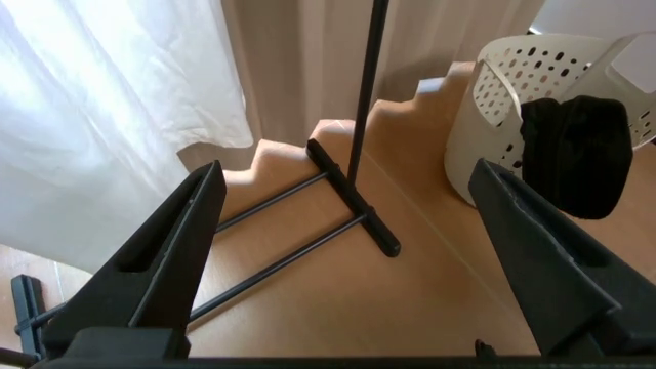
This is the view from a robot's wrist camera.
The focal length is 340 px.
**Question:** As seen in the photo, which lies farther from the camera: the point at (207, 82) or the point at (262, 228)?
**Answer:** point at (262, 228)

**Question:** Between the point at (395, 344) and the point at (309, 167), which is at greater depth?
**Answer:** point at (309, 167)

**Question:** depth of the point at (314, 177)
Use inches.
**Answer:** 36.7

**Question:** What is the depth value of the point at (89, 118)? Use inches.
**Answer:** 10.4

